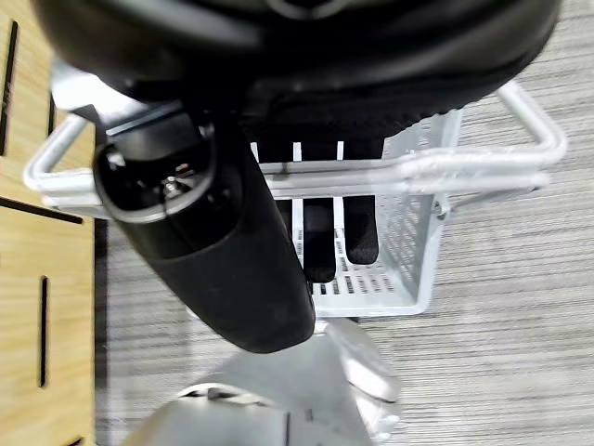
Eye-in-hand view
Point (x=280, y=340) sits 8.6 cm from the camera.
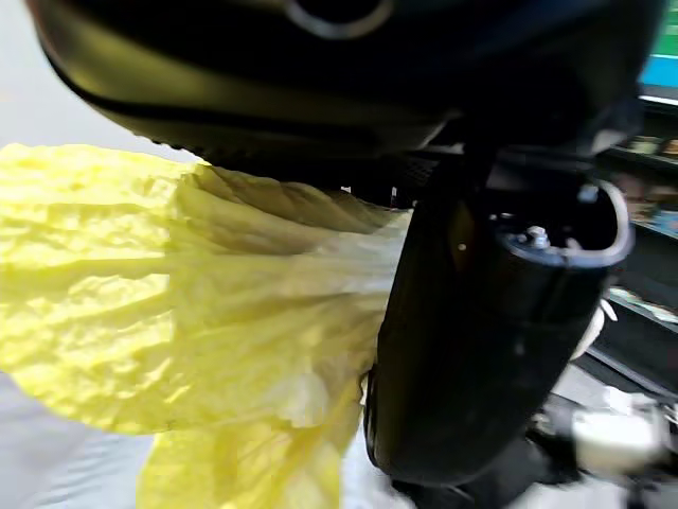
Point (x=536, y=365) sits 6.0 cm from the camera.
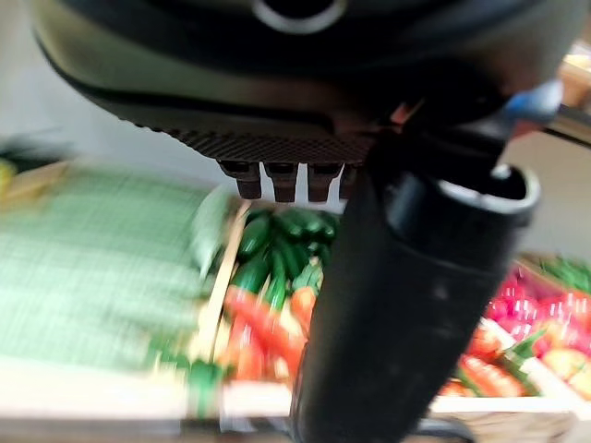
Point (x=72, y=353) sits 23.4 cm from the camera.
